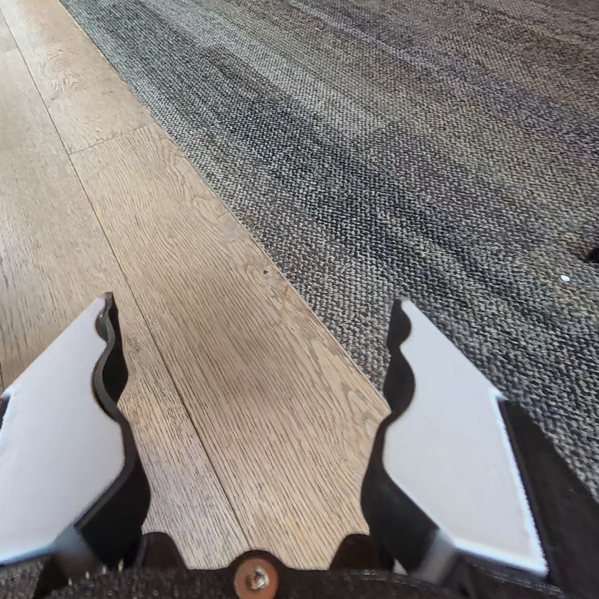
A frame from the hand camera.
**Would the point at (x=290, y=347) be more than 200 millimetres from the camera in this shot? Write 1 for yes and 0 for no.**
1

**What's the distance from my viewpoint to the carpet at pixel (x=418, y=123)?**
668 millimetres.

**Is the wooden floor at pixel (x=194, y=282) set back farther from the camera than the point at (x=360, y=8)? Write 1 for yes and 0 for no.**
0

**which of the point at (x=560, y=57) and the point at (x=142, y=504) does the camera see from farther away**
The point at (x=560, y=57).

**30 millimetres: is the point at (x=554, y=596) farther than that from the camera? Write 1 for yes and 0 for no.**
1

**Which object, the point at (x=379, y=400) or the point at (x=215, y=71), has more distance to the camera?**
The point at (x=215, y=71).

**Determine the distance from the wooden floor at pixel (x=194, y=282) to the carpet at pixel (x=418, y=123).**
450 millimetres.

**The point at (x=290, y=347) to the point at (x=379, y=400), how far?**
103 millimetres.

